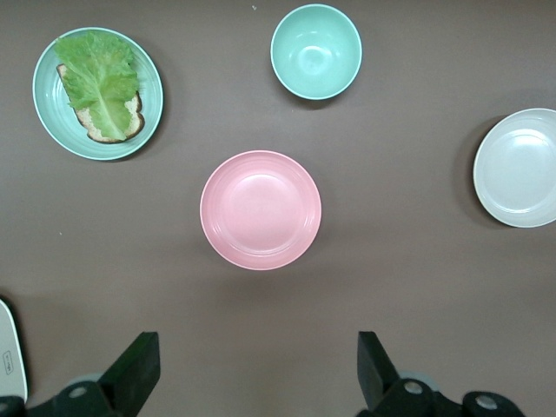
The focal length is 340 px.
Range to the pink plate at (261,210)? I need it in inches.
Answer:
Around 22.5 in.
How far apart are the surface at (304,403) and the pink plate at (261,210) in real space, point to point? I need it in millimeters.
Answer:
370 mm or so.
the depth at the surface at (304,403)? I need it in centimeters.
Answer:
Roughly 62.1 cm from the viewpoint.
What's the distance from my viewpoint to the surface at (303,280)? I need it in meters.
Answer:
About 0.593 m from the camera.
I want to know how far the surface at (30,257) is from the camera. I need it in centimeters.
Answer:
Depth: 57.9 cm.
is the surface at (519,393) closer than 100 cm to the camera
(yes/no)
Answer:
Yes.
